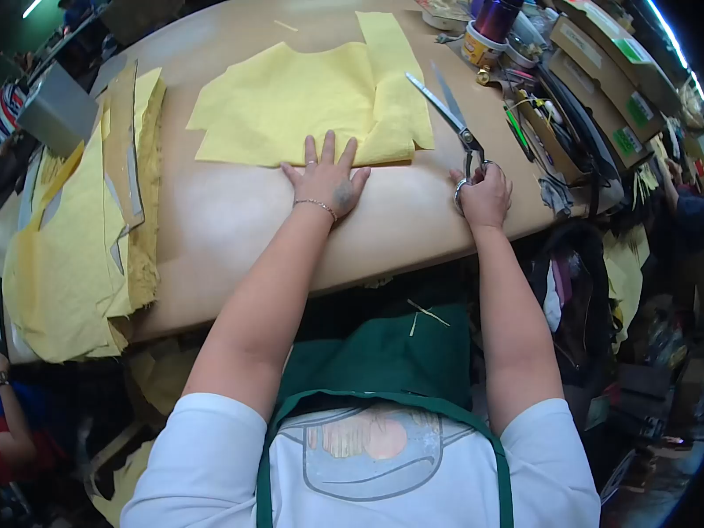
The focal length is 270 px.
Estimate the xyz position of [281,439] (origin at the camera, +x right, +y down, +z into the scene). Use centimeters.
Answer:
(-5.3, 13.9, 17.6)

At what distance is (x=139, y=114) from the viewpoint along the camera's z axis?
0.981ft

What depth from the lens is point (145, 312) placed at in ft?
1.059

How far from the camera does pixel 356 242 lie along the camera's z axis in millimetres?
370

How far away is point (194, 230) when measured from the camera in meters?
0.362

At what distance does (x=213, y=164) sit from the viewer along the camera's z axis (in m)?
0.379

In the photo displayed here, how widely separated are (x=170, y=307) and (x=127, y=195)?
18.5 centimetres

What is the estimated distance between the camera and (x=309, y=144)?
0.380 meters

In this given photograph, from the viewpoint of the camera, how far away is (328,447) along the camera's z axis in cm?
18.2

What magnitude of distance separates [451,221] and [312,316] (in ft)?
1.818

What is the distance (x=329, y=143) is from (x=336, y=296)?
51.7 centimetres

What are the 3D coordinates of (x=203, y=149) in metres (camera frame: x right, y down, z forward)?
(-0.246, -0.195, 0.377)

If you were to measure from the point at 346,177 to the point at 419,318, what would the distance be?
0.874ft

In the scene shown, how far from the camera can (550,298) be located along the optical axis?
420 mm

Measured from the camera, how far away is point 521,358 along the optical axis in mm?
243

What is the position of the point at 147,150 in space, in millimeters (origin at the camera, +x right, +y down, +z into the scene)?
(-350, -202, 341)
